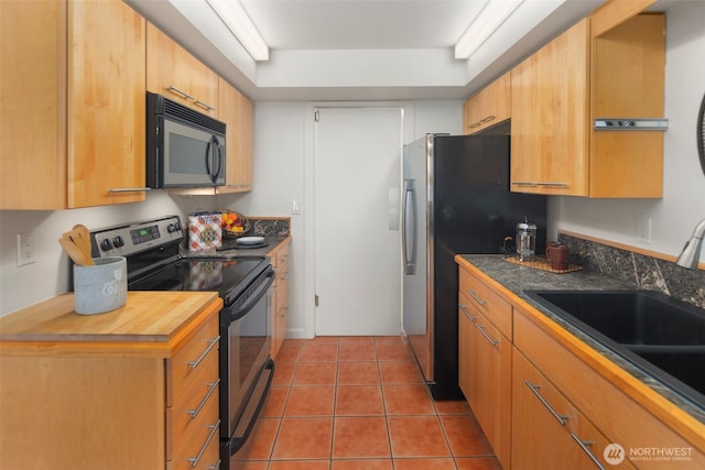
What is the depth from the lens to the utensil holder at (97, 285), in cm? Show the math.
Edge pixels: (99, 257), (99, 314)
Real span parallel to the image plane ≈ 19.0 cm
Apparent span = 314 − 257 = 57 px
Focal length ≈ 400 px
Distance from the camera = focal length × real span ÷ apparent span = 400 × 19.0 ÷ 57 = 133.3 cm
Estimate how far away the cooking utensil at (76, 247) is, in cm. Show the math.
Edge pixels: (78, 224), (78, 265)
Real span parallel to the image plane ≈ 13.7 cm
Apparent span = 265 − 224 = 41 px
Distance from the camera = focal length × real span ÷ apparent span = 400 × 13.7 ÷ 41 = 133.7 cm
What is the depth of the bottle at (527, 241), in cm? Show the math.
Edge pixels: (526, 217), (525, 261)
Real span parallel to the image plane ≈ 26.8 cm
Apparent span = √((526 − 525)² + (261 − 217)²) = 44 px
Distance from the camera = focal length × real span ÷ apparent span = 400 × 26.8 ÷ 44 = 243.6 cm
